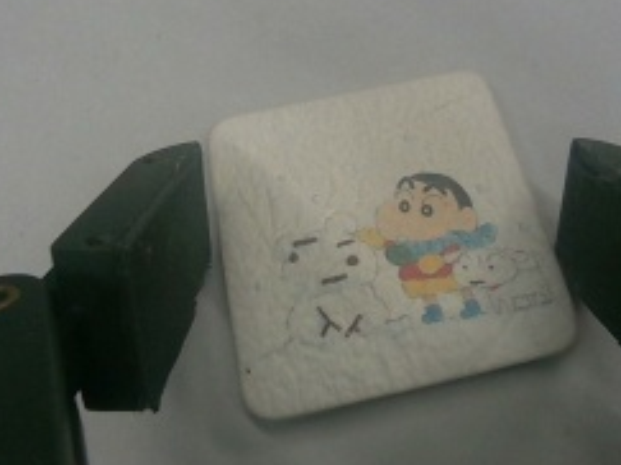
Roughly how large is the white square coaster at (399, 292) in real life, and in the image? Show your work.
Real size ≈ 5.6 cm
Edges: (225, 274), (535, 212)
Size in pixels = √((535 - 225)² + (274 - 212)²) = 316 px
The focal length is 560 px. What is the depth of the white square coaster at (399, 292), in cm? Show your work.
Distance from the camera = focal length · real size / size in pixels = 560 · 5.6 / 316 = 9.9 cm
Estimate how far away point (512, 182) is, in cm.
10.2
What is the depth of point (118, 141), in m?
0.114
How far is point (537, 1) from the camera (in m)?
0.126
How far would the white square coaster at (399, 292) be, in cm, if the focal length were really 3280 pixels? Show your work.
Distance from the camera = focal length · real size / size in pixels = 3280 · 5.6 / 316 = 58.1 cm
